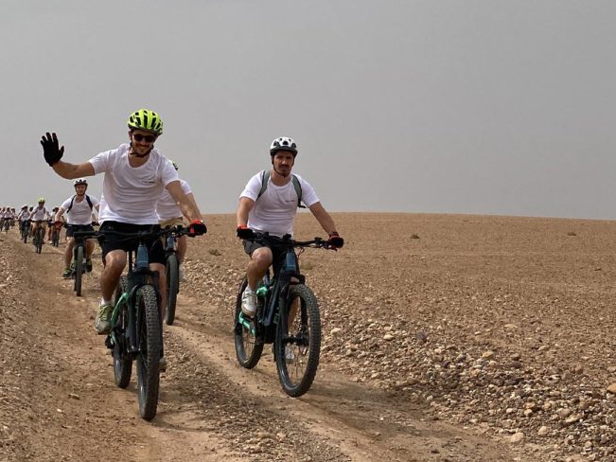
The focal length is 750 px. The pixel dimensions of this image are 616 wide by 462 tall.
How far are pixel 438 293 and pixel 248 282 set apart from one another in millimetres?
8053

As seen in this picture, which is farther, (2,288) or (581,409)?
(2,288)

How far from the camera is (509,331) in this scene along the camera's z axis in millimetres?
10814

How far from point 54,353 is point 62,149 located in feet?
10.6

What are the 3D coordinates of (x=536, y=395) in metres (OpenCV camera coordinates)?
(2.27, 1.63, 7.47)

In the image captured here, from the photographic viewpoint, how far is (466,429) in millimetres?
6971

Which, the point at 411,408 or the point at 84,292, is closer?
the point at 411,408

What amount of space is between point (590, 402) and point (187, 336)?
5529mm

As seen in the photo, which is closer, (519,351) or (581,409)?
(581,409)

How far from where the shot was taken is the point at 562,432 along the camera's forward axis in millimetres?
6629

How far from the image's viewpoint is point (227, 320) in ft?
40.6

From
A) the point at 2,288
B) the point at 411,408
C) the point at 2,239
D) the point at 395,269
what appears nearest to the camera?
the point at 411,408

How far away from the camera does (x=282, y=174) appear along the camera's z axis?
8308mm

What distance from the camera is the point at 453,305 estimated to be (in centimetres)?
1366

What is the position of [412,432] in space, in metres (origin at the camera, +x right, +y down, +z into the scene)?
(0.94, 1.82, 6.77)

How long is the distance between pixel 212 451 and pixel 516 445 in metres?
2.68

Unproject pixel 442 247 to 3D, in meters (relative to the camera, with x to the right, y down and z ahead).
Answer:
(6.42, 0.79, 35.89)

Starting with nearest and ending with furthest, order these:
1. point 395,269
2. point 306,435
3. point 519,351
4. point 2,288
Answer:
1. point 306,435
2. point 519,351
3. point 2,288
4. point 395,269

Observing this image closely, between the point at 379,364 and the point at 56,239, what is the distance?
24350mm

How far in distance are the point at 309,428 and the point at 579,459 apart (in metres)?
2.22

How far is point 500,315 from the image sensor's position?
1253 cm

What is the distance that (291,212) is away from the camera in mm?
8506

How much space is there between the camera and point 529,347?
31.6 feet
